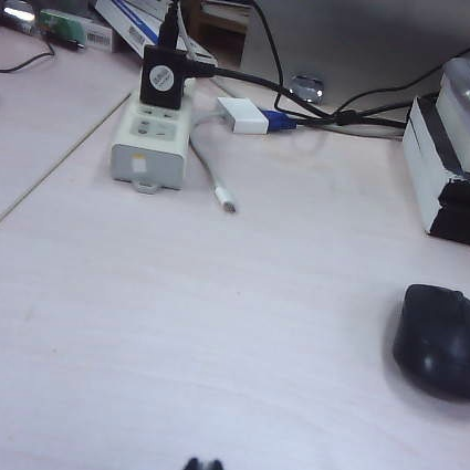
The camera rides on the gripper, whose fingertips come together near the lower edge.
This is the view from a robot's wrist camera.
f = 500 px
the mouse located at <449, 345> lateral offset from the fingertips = 11.6 centimeters to the right
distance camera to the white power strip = 38.3 centimeters
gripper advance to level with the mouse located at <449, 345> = 15.9 centimeters
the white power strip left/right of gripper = left
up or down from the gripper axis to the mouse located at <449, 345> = down
